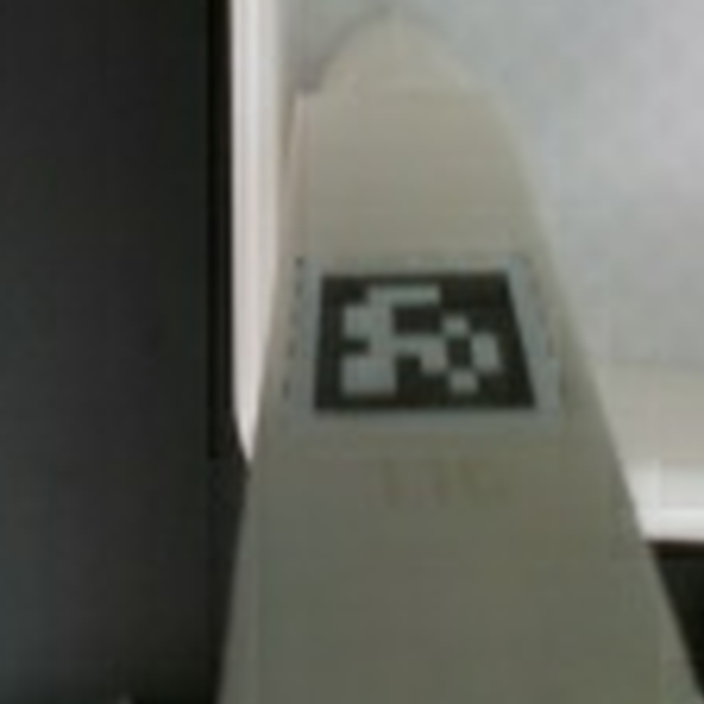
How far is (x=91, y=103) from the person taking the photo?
6.92 inches

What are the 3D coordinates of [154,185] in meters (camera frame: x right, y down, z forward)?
(-0.036, -0.017, 0.179)

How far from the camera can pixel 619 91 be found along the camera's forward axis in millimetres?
173

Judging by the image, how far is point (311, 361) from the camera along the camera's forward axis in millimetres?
91

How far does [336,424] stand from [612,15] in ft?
0.34

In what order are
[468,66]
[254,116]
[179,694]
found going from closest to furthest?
[254,116], [468,66], [179,694]

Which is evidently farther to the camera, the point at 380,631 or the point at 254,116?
the point at 254,116

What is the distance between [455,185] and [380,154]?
12 mm

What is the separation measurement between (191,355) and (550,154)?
0.227ft

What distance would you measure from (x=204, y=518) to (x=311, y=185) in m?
0.08

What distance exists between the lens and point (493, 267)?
104 mm

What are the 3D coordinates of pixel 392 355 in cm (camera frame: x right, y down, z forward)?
(0.4, 0.0, 9.2)

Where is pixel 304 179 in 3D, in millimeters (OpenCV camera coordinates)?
(-6, -12, 120)

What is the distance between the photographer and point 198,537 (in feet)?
0.64

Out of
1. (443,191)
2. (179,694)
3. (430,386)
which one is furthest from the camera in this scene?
(179,694)

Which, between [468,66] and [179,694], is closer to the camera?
[468,66]

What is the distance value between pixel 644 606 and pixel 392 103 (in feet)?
0.25

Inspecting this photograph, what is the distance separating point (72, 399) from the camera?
0.617ft

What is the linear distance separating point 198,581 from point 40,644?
3.2 cm

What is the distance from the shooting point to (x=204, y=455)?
7.49 inches

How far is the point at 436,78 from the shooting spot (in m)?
0.17

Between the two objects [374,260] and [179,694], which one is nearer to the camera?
[374,260]

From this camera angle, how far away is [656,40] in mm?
171
